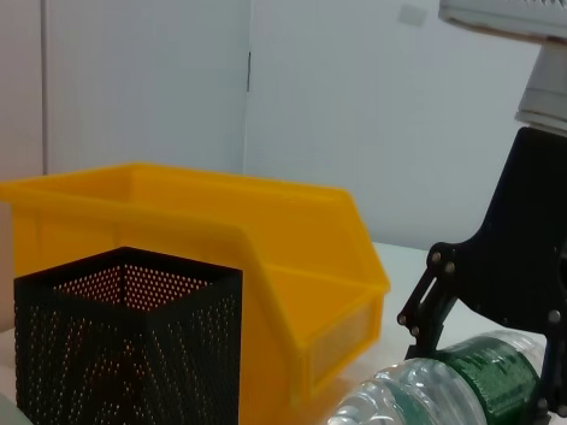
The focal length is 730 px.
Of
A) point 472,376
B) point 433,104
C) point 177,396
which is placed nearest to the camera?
point 177,396

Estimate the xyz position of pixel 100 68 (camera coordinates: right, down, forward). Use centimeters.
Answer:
(-15.4, -12.2, 61.0)

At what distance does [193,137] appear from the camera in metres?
0.788

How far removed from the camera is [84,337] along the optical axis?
0.932 ft

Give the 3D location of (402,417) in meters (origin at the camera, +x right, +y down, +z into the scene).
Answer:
(0.054, 0.093, 0.338)

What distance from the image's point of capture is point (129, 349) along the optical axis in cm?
27.4

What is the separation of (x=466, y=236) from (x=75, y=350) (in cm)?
62.4

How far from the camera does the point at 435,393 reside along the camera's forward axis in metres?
0.353

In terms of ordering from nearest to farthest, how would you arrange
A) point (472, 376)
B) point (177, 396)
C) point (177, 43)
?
point (177, 396), point (472, 376), point (177, 43)

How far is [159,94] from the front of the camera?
707 millimetres

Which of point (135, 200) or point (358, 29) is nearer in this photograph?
point (135, 200)

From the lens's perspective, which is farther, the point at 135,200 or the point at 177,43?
the point at 177,43

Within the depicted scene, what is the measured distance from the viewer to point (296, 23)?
0.873 metres

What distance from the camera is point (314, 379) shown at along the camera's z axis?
1.275ft

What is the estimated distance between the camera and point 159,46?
0.695m

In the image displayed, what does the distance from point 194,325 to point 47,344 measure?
60 mm

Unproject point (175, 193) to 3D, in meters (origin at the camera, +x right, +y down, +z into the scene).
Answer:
(-0.081, -0.014, 0.544)

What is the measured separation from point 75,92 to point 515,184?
370 mm

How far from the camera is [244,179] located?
520 millimetres

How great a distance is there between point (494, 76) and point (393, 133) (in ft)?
0.407

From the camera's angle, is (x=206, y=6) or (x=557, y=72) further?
(x=206, y=6)

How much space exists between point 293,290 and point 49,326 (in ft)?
0.743

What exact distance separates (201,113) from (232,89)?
87 mm
